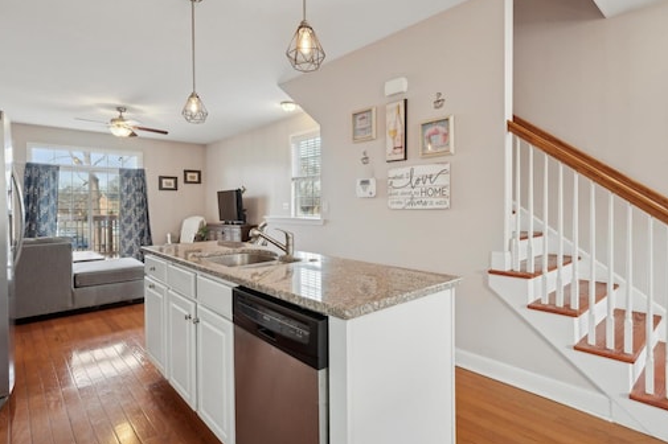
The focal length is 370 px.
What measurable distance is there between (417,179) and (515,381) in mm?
1514

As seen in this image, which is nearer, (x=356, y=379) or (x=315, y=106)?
(x=356, y=379)

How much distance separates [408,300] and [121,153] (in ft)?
24.1

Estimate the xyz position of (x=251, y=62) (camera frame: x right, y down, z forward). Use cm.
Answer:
(-80, -156, 352)

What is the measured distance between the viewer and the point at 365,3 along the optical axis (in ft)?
8.23

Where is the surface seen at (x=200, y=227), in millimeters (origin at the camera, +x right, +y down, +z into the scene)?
(-2586, 100, 7188)

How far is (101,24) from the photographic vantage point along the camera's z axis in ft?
9.15

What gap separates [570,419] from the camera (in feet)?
6.56

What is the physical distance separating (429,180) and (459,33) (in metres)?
1.05

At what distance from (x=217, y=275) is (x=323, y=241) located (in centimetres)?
219

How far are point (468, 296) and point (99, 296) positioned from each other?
396cm

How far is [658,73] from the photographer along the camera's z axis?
7.84 ft

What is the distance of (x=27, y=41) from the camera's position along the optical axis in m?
3.05

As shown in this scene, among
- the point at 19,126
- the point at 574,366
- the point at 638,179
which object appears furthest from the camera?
the point at 19,126

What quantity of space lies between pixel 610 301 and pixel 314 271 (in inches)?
63.8

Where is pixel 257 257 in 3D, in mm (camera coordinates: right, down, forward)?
(-494, 222, 2398)

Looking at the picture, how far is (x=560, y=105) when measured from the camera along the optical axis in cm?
285

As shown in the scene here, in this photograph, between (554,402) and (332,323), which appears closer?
(332,323)

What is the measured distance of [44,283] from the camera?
3885 mm

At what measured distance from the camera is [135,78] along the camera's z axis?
3.95 metres

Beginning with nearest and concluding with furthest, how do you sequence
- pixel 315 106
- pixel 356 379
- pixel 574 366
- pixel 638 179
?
1. pixel 356 379
2. pixel 574 366
3. pixel 638 179
4. pixel 315 106

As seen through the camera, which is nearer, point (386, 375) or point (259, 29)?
point (386, 375)

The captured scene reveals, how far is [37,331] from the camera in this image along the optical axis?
11.9 ft
